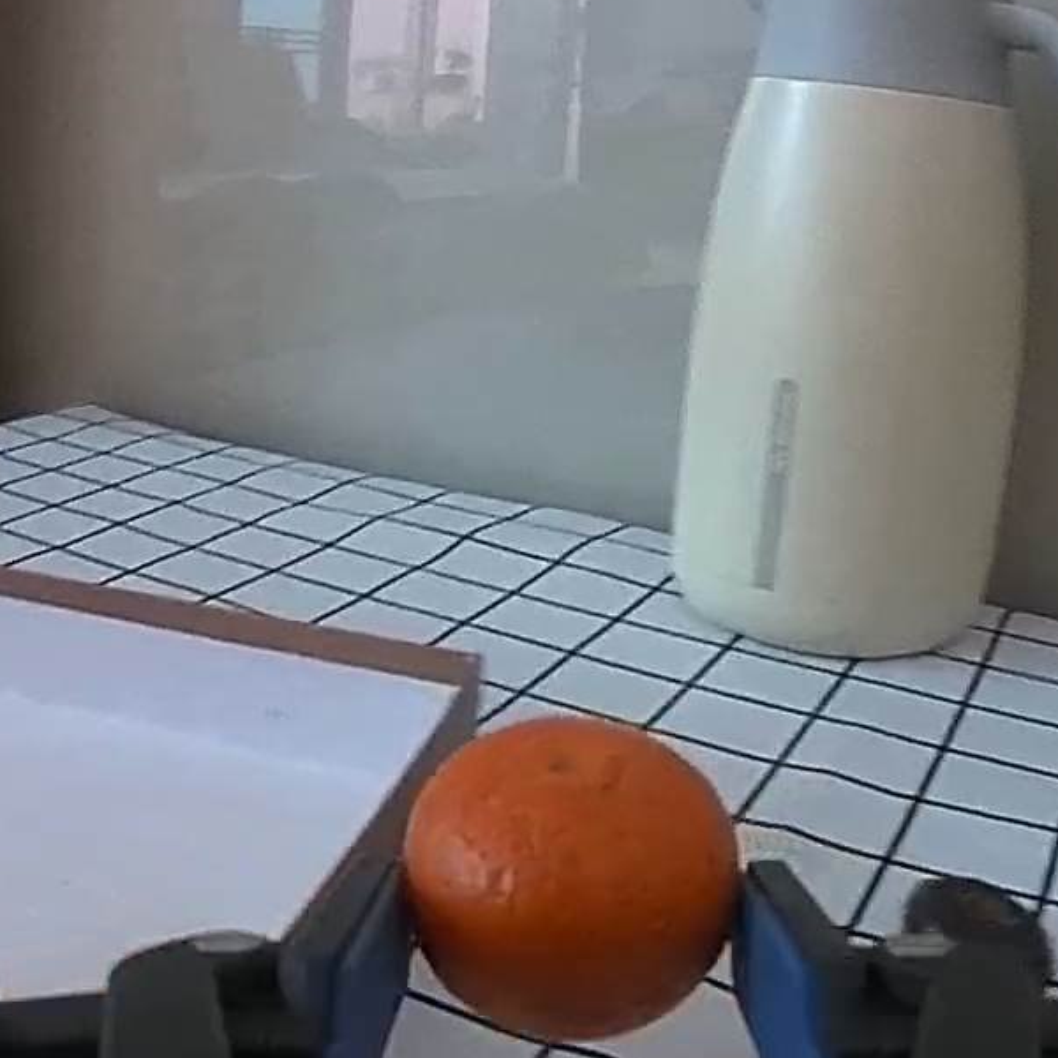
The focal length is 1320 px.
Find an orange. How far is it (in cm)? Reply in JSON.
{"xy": [570, 863], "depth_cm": 13.3}
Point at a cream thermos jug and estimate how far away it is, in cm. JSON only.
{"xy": [864, 258], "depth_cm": 45.3}
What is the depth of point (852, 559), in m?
0.481
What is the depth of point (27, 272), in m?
0.802
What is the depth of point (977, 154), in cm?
44.6
